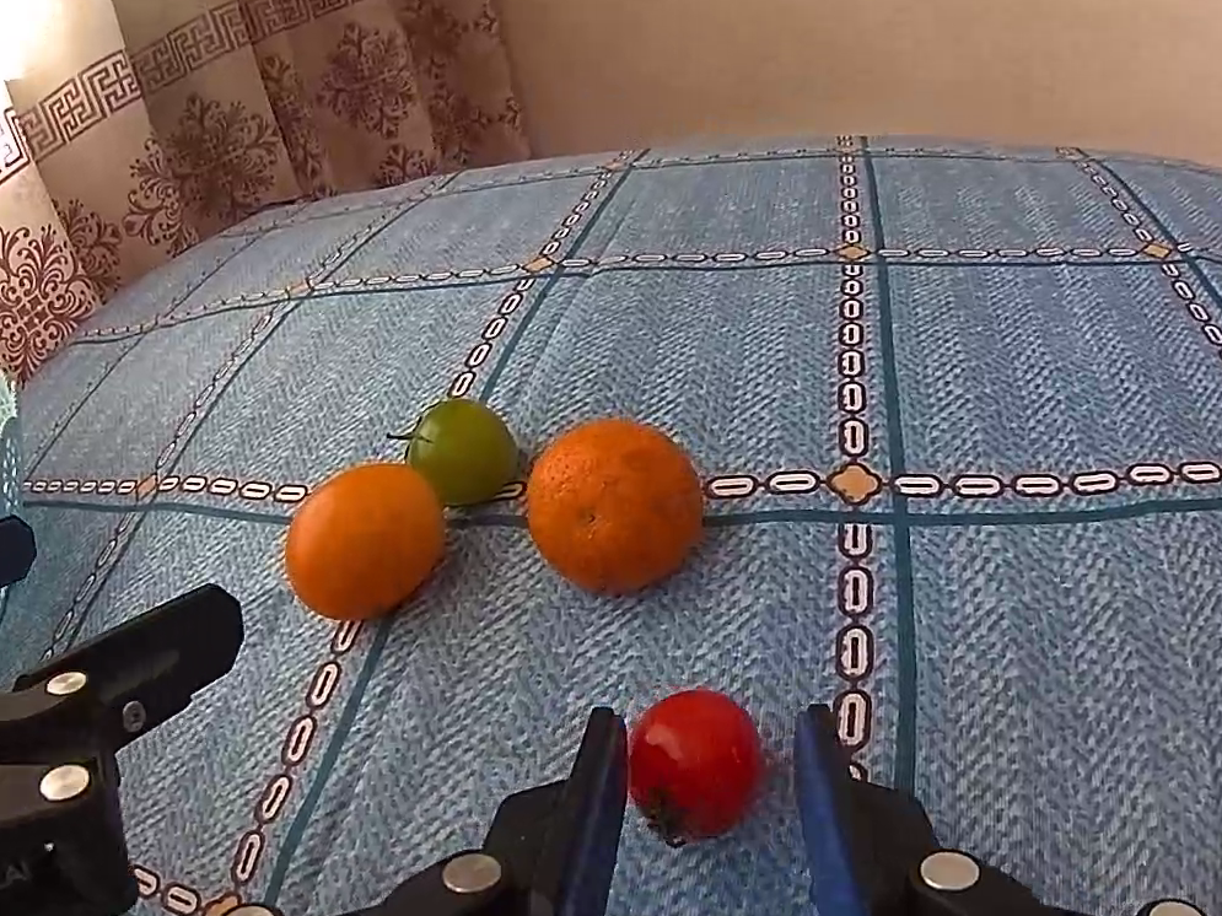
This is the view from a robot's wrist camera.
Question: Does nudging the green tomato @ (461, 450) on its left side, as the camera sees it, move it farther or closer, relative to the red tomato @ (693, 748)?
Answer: closer

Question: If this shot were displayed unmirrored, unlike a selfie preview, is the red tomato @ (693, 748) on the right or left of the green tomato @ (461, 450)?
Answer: right

